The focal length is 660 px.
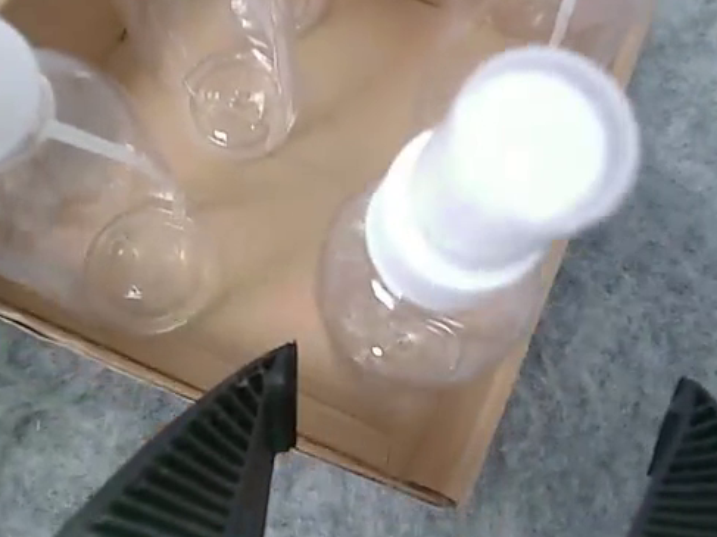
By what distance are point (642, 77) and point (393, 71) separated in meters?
0.087

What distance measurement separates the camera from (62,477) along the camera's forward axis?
192mm

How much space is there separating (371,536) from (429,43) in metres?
0.163

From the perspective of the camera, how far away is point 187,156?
0.221 metres

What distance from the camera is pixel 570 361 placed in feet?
0.666

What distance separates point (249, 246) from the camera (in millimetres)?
212

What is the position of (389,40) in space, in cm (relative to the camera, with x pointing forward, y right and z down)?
(23.4, 1.1, -8.0)

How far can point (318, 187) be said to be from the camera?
219 mm

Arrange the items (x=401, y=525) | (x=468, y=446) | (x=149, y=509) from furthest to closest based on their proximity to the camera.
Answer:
(x=401, y=525)
(x=468, y=446)
(x=149, y=509)

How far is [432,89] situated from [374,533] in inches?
5.65

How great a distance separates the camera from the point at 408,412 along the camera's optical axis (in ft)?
0.664

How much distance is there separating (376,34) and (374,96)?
0.024 metres

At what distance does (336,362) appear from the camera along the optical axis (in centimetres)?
20.5

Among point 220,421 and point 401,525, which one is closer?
point 220,421

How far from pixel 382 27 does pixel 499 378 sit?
14.1cm

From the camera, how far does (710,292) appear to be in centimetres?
20.9

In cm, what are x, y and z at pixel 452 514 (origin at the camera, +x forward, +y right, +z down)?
(19.1, 2.7, 7.1)

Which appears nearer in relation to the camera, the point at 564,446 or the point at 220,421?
the point at 220,421

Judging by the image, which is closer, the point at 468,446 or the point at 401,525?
the point at 468,446

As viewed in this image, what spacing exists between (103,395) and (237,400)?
0.337 ft

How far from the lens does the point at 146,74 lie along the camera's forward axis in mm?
232

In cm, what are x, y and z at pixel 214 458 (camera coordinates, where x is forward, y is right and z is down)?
(10.1, -2.2, 2.8)

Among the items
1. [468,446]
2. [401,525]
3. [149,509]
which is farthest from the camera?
[401,525]
